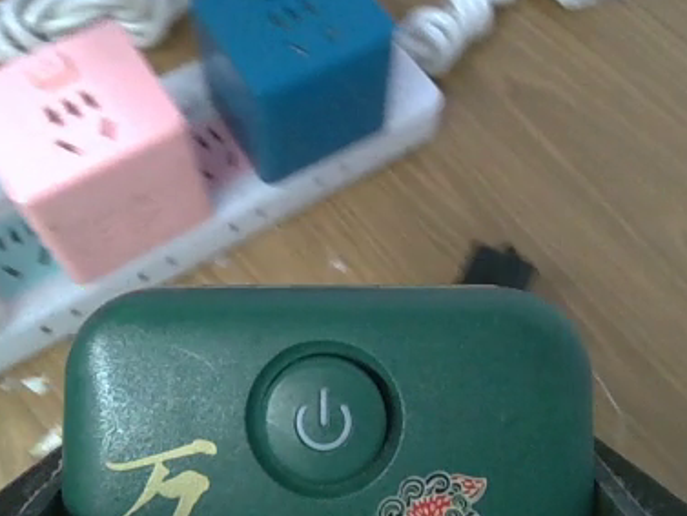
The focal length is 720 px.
Query: If a scanner read the photo column by column starting from the left, which would it reach first: the blue cube near x=292, y=31 or the pink cube near x=77, y=123?
Result: the pink cube
Query: Which is horizontally closer to the right edge of the image, the pink cube near x=77, y=123 or the green socket cube near x=321, y=478?
Result: the green socket cube
Query: A time-of-flight sensor at the camera times light round trips. Which gives the longer round trip: the green socket cube near x=321, y=478 or the blue cube near x=292, y=31?
Result: the blue cube
Query: Suppose scene points in front of the lens get negative z values. Which object's z is the minimum of the two, the green socket cube near x=321, y=478 or the pink cube near x=77, y=123?
Result: the pink cube
